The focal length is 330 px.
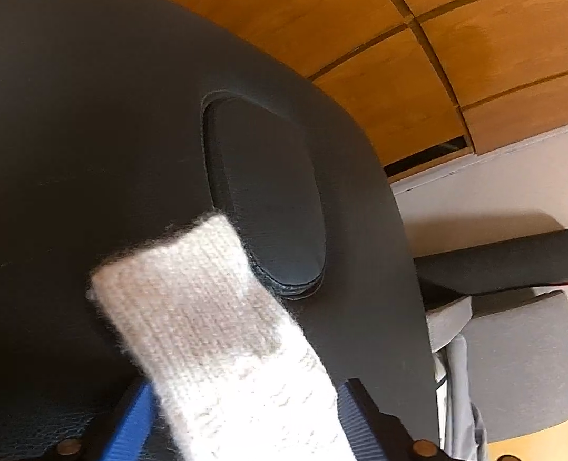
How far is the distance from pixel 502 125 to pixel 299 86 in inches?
35.21

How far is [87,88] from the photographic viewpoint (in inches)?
5.69

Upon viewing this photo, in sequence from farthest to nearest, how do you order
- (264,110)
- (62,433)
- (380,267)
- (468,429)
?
1. (468,429)
2. (380,267)
3. (264,110)
4. (62,433)

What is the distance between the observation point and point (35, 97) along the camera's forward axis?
119mm

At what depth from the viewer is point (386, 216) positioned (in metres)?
0.406

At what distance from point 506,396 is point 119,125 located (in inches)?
40.68

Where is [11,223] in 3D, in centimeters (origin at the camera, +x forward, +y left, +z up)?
(9.4, 10.3, 0.9)

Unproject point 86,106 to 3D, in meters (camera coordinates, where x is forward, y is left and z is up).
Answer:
(0.140, 0.099, 0.072)

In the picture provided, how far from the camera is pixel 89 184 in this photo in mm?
127

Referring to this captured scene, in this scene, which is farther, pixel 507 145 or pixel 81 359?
pixel 507 145

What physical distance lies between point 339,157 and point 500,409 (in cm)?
86.1

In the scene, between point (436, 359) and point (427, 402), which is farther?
point (436, 359)

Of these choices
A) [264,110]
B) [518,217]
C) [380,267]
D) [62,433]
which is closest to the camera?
[62,433]

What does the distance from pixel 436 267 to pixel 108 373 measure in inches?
38.89

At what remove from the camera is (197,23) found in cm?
25.6

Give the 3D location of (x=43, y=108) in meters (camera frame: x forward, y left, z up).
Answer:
(0.120, 0.113, 0.068)

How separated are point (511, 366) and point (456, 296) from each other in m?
0.276

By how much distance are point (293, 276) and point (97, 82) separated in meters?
0.174

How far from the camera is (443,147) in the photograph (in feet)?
2.882

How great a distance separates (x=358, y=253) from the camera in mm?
303

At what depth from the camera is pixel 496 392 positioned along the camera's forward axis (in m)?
0.699

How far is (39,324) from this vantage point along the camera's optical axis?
89 millimetres

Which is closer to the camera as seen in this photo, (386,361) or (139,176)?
(139,176)
